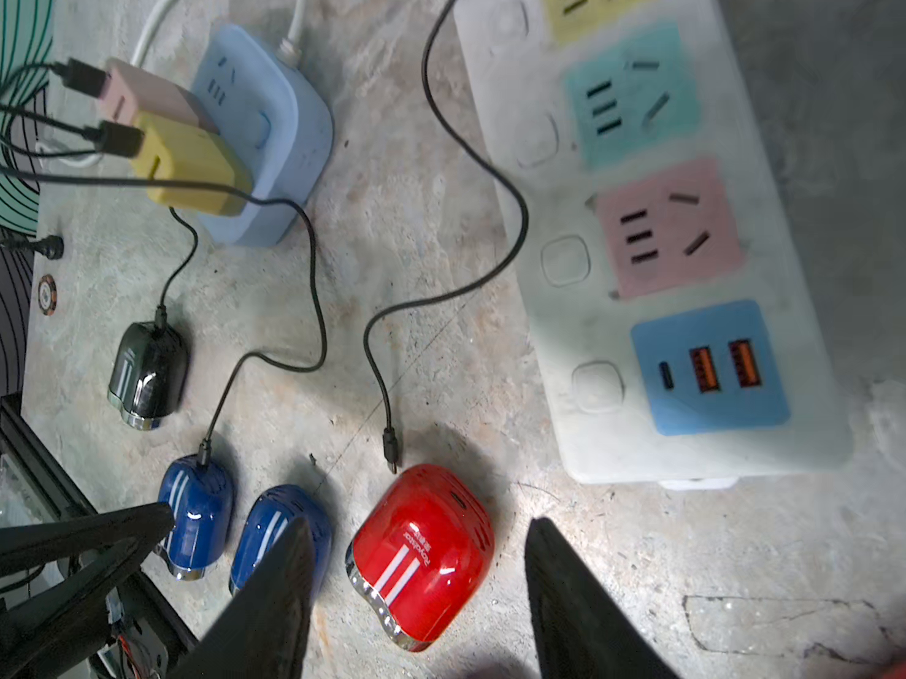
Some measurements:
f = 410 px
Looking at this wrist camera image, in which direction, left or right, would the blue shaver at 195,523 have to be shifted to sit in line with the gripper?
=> Right.
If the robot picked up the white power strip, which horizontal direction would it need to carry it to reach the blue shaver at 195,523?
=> Left.
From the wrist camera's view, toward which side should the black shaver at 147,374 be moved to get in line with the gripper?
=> Right.
